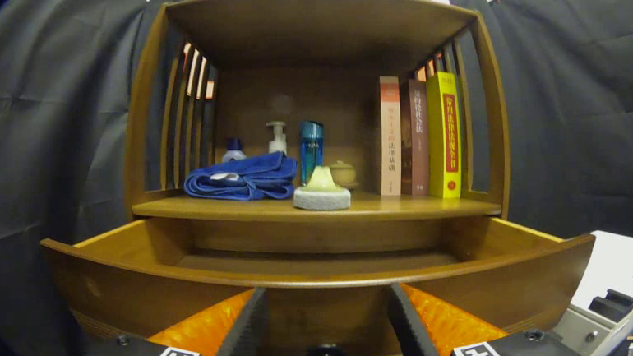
Compute the depth of the pump bottle at pixel (277, 136) in camera coordinates. In m, please. Answer in JSON.
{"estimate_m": 0.654}
Compute the depth of the blue tumbler at pixel (311, 150) in camera coordinates. In m, please. Answer in JSON.
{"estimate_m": 0.633}
Compute the depth of the countertop at pixel (415, 207) in camera coordinates. In m, please. Answer in JSON.
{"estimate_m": 0.358}
Compute the depth of the small blue-capped bottle at pixel (233, 149) in camera coordinates. In m, please. Answer in JSON.
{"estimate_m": 0.646}
Compute the depth of the small jar at pixel (343, 173) in camera coordinates. In m, please. Answer in JSON.
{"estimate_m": 0.607}
